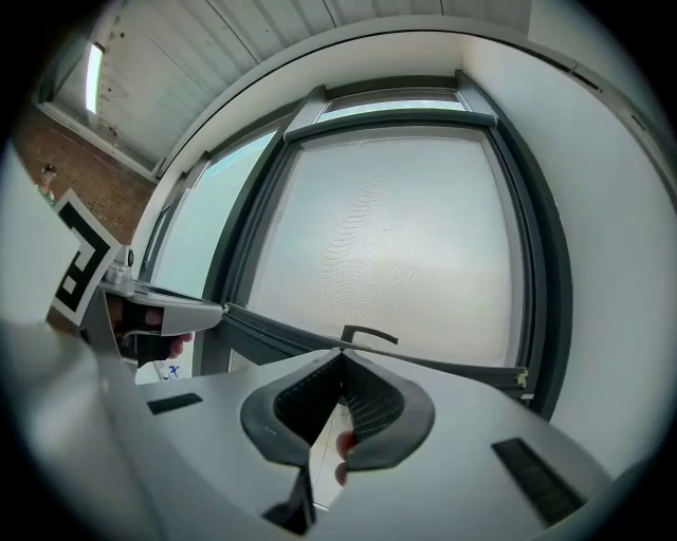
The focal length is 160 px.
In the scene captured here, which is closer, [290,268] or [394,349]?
[394,349]

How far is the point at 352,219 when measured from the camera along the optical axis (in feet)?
1.490

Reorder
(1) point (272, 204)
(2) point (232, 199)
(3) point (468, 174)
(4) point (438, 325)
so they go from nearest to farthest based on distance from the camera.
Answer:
(4) point (438, 325), (3) point (468, 174), (1) point (272, 204), (2) point (232, 199)

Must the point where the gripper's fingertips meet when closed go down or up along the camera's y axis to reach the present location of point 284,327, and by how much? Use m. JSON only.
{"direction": "down", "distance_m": 0.089}

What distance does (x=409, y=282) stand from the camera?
0.358m

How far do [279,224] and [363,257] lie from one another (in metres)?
0.341

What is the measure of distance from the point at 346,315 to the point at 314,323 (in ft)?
0.295

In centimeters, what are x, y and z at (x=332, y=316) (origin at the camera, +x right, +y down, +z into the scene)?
(-2.4, 11.6, 39.4)

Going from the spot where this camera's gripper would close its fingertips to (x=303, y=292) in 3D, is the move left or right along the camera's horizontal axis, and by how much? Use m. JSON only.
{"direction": "left", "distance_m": 0.104}

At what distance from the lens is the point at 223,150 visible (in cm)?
118.5

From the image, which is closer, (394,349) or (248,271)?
(394,349)

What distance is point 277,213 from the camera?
0.569m

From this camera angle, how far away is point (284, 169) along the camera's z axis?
1.889 feet

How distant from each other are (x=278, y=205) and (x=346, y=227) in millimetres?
319

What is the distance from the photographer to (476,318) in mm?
287

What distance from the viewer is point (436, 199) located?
39.0cm

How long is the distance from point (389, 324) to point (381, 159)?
0.538 meters

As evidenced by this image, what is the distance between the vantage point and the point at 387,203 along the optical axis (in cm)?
43.2

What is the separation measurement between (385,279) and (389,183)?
11.98 inches

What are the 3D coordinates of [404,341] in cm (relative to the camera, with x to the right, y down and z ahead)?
(13.9, 15.9, 32.5)

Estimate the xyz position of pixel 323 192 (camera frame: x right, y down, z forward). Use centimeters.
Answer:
(-6.7, -27.1, 52.2)

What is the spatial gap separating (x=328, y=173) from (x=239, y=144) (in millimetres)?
1238

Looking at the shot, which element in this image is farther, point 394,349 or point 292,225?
point 292,225

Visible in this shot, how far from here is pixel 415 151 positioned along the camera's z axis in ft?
1.496

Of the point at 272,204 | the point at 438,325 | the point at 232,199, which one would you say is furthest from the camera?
the point at 232,199

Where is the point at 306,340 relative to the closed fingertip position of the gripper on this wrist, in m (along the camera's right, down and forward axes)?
(-0.075, 0.108, 0.237)

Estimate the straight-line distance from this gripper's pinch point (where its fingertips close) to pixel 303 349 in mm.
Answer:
275
